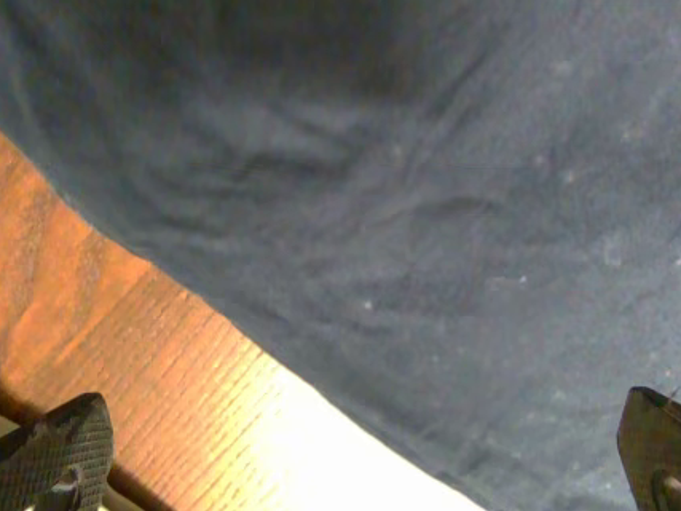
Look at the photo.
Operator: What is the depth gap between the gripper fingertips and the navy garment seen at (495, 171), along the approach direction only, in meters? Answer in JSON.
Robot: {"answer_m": 0.103}
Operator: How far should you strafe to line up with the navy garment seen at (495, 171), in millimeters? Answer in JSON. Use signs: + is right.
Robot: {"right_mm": 46}
